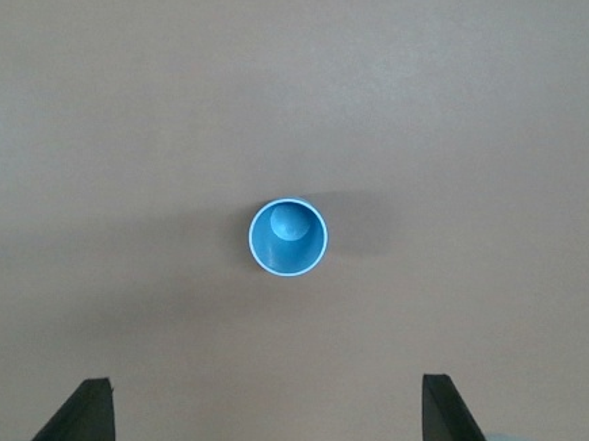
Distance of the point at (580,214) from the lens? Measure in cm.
The point at (580,214) sits about 60.9 centimetres away.

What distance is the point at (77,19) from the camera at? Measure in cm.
It's roughly 59.0 centimetres from the lens.

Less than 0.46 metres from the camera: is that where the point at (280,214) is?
No

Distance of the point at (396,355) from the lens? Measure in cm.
I'd estimate 64.8 centimetres.

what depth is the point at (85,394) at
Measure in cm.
Looks like 14.2 centimetres.

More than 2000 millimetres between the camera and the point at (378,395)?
No

